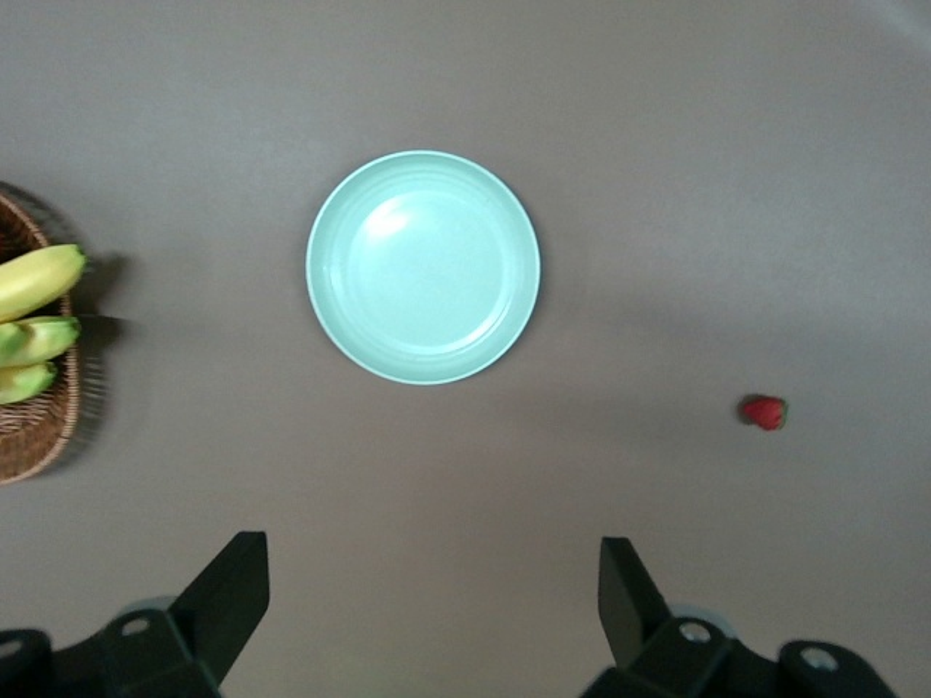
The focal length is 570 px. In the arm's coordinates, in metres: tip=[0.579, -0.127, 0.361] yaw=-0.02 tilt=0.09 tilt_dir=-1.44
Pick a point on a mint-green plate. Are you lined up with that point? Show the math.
Mint-green plate: pixel (425, 253)
Where the gripper would land: (453, 354)
Gap right in the image ≈ -0.022 m
Gap up in the image ≈ 0.091 m
Image right, in the arm's axes = (cos(yaw), sin(yaw)) = (cos(-0.02), sin(-0.02)) = (1.000, -0.020)
Image up, in the arm's axes = (-sin(yaw), cos(yaw)) = (0.020, 1.000)
Move = gap right × image right + gap up × image up = -0.022 × (1.000, -0.020) + 0.091 × (0.020, 1.000) = (-0.020, 0.091) m
Goal = tip + move = (0.579, -0.127) + (-0.020, 0.091) = (0.559, -0.036) m
Distance to move = √((-0.020)² + 0.091²) = 0.093 m
Lined up (within 0.02 m)? 0.093 ≥ 0.02, so no
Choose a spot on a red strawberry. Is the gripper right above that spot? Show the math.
Red strawberry: pixel (767, 413)
Where the gripper would land: (453, 354)
Gap right in the image ≈ 0.285 m
Gap up in the image ≈ -0.059 m
Image right, in the arm's axes = (cos(yaw), sin(yaw)) = (cos(-0.02), sin(-0.02)) = (1.000, -0.020)
Image up, in the arm's axes = (-sin(yaw), cos(yaw)) = (0.020, 1.000)
Move = gap right × image right + gap up × image up = 0.285 × (1.000, -0.020) + (-0.059) × (0.020, 1.000) = (0.284, -0.065) m
Goal = tip + move = (0.579, -0.127) + (0.284, -0.065) = (0.863, -0.192) m
Distance to move = √(0.284² + (-0.065)²) = 0.291 m
Lined up (within 0.02 m)? 0.291 ≥ 0.02, so no
